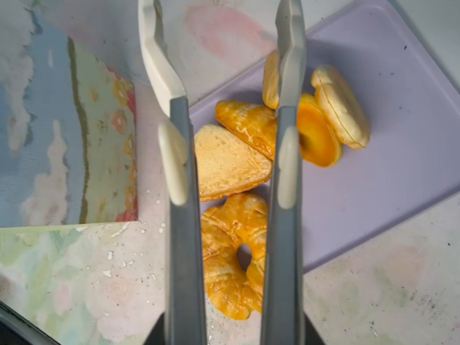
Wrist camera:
Would lining up on the small pale bun at column 341, row 109 mean heading right?
yes
if the hand moves 40 cm straight ahead, does it still fall short of the small pale bun at column 341, row 109
no
